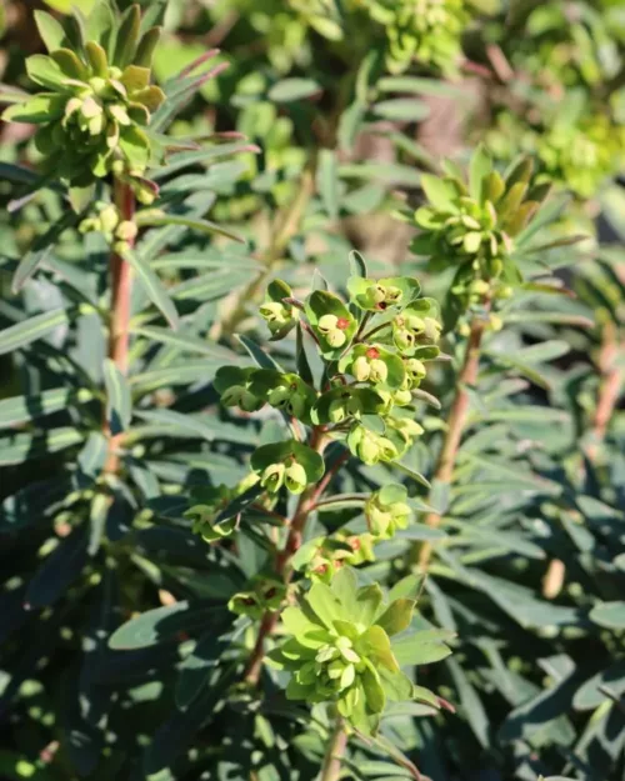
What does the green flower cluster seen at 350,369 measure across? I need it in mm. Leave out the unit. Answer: 81
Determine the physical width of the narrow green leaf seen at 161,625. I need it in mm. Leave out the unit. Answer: 14
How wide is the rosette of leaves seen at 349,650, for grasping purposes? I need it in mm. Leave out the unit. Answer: 55
